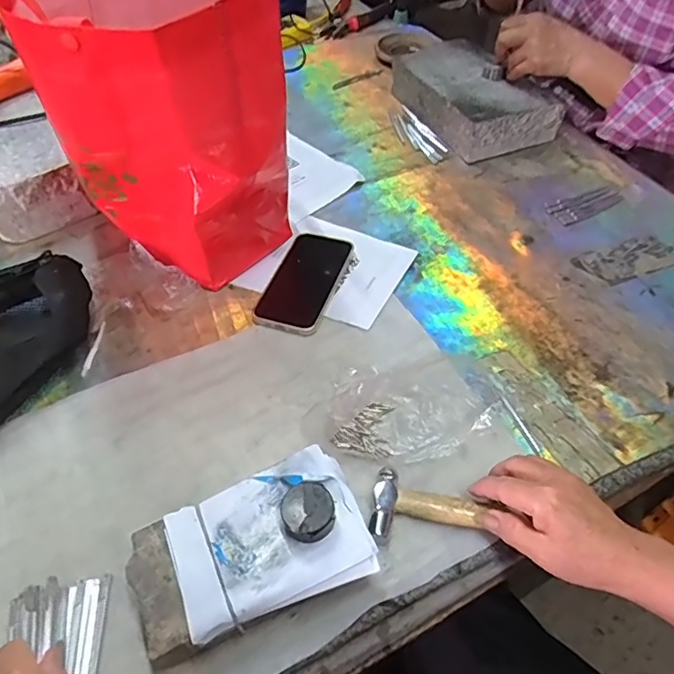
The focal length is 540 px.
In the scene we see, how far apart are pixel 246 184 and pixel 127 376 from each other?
0.735 ft

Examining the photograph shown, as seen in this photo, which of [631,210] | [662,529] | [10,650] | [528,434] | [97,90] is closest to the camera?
[10,650]

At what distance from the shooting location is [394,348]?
0.55 m

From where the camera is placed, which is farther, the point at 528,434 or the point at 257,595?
the point at 528,434

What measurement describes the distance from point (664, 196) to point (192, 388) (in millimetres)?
627

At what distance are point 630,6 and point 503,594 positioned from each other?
0.76 metres

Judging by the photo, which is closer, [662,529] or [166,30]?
[166,30]

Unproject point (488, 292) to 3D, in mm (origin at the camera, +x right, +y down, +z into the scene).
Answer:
(168, -50, 600)

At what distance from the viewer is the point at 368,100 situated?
2.812 feet

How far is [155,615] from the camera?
0.36m

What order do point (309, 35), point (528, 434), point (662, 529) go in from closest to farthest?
1. point (528, 434)
2. point (662, 529)
3. point (309, 35)

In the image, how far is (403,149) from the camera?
78.0cm

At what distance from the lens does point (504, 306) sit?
23.34 inches

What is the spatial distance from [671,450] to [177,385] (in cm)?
44.8

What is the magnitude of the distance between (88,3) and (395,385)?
1.587 feet

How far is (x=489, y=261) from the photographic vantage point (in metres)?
0.63

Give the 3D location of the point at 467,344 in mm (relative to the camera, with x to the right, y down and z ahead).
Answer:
(135, 8, 558)

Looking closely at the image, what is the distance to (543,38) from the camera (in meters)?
0.69

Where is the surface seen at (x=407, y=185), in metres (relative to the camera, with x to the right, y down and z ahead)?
(0.094, -0.202, 0.724)

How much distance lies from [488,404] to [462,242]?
0.800 ft

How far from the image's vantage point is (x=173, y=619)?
363 mm

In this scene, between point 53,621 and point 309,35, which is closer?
point 53,621

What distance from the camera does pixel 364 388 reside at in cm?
51.7
